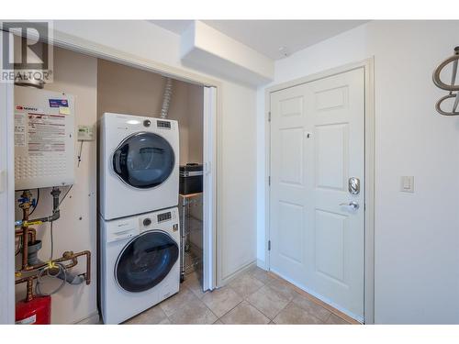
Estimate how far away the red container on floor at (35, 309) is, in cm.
115.3
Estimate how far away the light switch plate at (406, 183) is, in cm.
128.0
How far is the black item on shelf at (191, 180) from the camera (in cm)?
215.4
